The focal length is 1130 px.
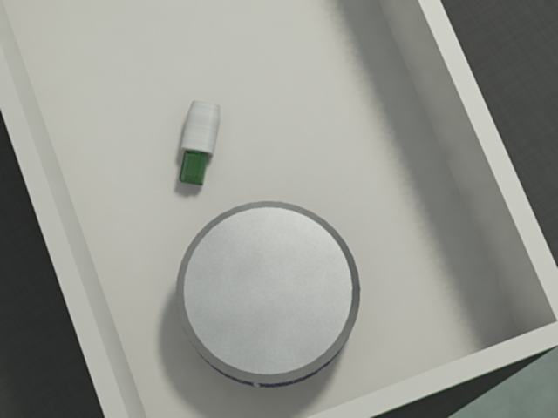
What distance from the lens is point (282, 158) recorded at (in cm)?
56.4

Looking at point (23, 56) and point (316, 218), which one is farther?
point (23, 56)

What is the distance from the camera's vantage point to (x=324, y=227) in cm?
52.2

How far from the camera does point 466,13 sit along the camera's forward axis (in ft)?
1.916

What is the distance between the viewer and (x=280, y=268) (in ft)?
1.696

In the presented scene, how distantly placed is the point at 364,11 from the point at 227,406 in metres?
0.212

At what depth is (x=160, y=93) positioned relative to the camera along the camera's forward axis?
0.572 metres

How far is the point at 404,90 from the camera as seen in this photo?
57.2 centimetres

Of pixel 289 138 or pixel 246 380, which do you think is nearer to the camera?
pixel 246 380

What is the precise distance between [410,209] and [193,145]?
0.367 ft

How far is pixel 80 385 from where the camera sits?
543 millimetres

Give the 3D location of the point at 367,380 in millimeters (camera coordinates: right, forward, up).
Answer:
(42, 540, -82)

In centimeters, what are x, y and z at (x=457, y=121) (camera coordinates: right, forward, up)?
(8.2, 51.6, 4.0)

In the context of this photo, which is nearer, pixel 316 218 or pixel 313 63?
pixel 316 218

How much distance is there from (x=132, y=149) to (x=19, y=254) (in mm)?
77

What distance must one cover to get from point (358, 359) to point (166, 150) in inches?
5.56

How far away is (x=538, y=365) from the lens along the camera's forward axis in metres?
1.418

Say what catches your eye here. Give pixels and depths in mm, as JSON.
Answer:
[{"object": "plug", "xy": [199, 140], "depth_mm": 552}]
